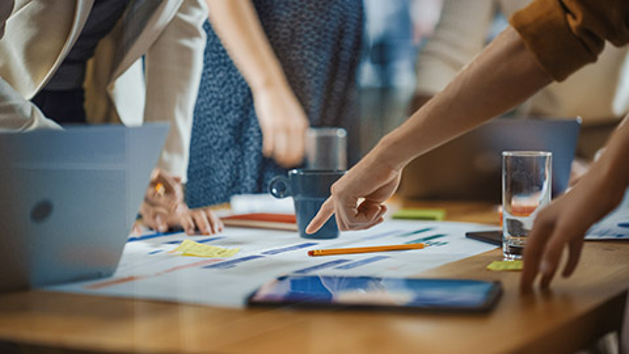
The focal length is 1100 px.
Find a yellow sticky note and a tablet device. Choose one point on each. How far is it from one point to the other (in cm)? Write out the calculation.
Yellow sticky note: pixel (205, 249), depth ≈ 150.9 cm
Tablet device: pixel (379, 294), depth ≈ 120.3 cm
Offset in the image plane ≈ 22.4 cm
Depth offset = 150.9 − 120.3 = 30.6 cm
Total distance = √(offset in the image plane² + depth offset²) = √(22.4² + 30.6²) = 37.9 cm
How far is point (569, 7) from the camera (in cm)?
131.8
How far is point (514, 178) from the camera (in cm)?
143.6
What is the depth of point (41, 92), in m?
1.42
